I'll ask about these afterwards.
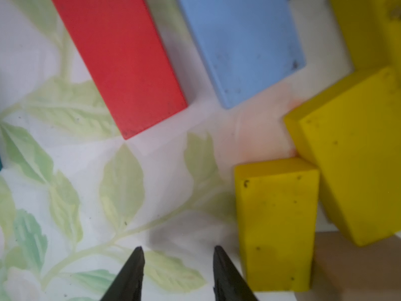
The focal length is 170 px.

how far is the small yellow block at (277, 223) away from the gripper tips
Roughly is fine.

2 in

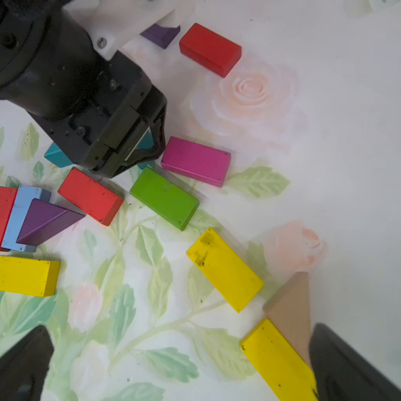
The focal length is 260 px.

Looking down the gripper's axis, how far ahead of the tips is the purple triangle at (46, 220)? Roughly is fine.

5 in

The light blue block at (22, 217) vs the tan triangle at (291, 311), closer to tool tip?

the tan triangle

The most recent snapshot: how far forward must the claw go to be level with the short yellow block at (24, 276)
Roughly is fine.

5 in

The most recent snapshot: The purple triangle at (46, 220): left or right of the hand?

left

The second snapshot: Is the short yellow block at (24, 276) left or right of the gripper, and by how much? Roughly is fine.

6 in left

